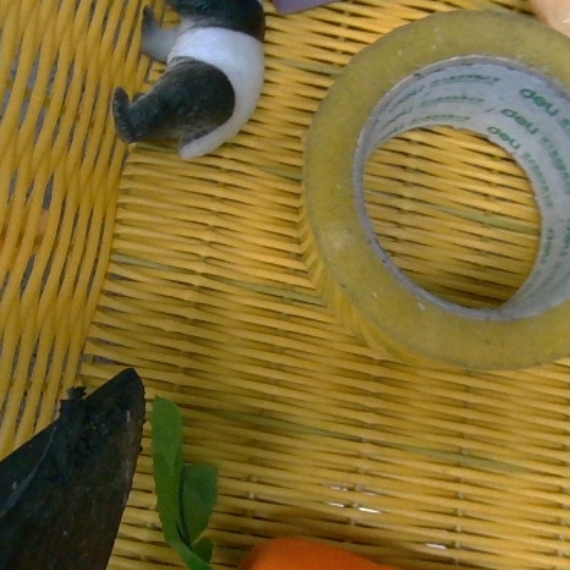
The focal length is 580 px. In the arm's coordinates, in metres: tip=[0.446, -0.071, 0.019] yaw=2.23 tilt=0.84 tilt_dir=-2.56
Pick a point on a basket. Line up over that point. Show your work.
Basket: pixel (82, 257)
Where the gripper would land: (325, 431)
Offset right in the picture ≈ -0.083 m
Offset up in the picture ≈ 0.053 m
Picture right, in the arm's axes = (cos(yaw), sin(yaw)) = (cos(2.23), sin(2.23)) = (-0.612, 0.790)
Picture up, in the arm's axes = (-sin(yaw), cos(yaw)) = (-0.790, -0.612)
Move = offset right × picture right + offset up × picture up = -0.083 × (-0.612, 0.790) + 0.053 × (-0.790, -0.612) = (0.009, -0.098) m
Goal = tip + move = (0.446, -0.071) + (0.009, -0.098) = (0.455, -0.169) m
Length of the move = √(0.009² + (-0.098)²) = 0.098 m
Lined up already (within 0.02 m)? 0.098 ≥ 0.02, so no
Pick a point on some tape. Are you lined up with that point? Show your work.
Tape: pixel (498, 77)
Where the gripper would land: (325, 431)
Offset right in the picture ≈ 0.047 m
Offset up in the picture ≈ 0.105 m
Picture right, in the arm's axes = (cos(yaw), sin(yaw)) = (cos(2.23), sin(2.23)) = (-0.612, 0.790)
Picture up, in the arm's axes = (-sin(yaw), cos(yaw)) = (-0.790, -0.612)
Move = offset right × picture right + offset up × picture up = 0.047 × (-0.612, 0.790) + 0.105 × (-0.790, -0.612) = (-0.112, -0.027) m
Goal = tip + move = (0.446, -0.071) + (-0.112, -0.027) = (0.334, -0.098) m
Length of the move = √((-0.112)² + (-0.027)²) = 0.115 m
Lined up (within 0.02 m)? 0.115 ≥ 0.02, so no
